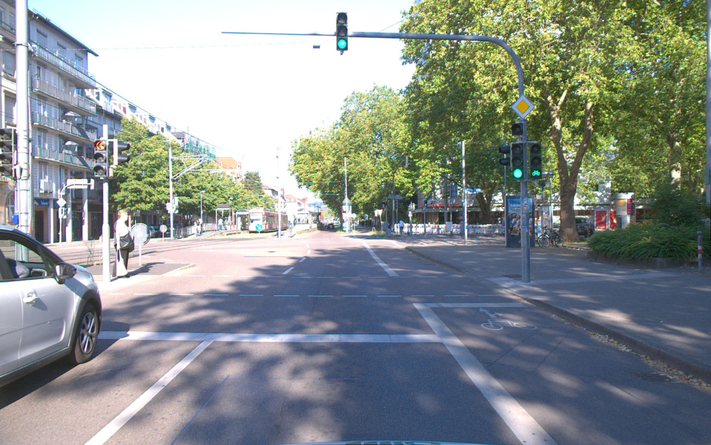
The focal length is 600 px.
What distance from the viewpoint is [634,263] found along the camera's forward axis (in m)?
17.3

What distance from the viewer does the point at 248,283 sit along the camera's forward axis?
1445cm

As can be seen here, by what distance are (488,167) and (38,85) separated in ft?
143

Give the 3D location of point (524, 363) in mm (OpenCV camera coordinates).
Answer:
(1816, 1533, 6666)

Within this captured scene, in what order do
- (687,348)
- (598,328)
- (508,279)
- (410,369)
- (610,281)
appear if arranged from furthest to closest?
(508,279), (610,281), (598,328), (687,348), (410,369)

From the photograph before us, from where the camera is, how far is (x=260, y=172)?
5543 cm

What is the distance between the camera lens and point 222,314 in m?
9.79

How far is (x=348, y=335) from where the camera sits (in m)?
8.32

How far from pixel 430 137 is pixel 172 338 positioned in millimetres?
34914

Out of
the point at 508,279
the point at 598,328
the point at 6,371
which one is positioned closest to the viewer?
the point at 6,371

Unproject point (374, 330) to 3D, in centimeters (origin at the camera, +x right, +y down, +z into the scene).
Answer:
(19, 151, 848)

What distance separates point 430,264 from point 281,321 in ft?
44.5

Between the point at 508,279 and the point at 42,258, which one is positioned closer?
the point at 42,258

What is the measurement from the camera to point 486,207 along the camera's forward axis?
74699 millimetres

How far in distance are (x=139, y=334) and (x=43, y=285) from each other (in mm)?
2819

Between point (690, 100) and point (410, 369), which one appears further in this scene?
point (690, 100)

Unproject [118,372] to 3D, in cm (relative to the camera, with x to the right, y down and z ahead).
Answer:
(-249, 150, 612)

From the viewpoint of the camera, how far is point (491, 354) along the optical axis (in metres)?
7.07

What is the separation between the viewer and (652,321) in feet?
27.4

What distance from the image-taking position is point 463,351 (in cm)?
721

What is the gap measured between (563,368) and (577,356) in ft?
2.12

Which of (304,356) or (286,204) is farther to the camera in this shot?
(286,204)

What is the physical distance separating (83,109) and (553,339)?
2431 inches
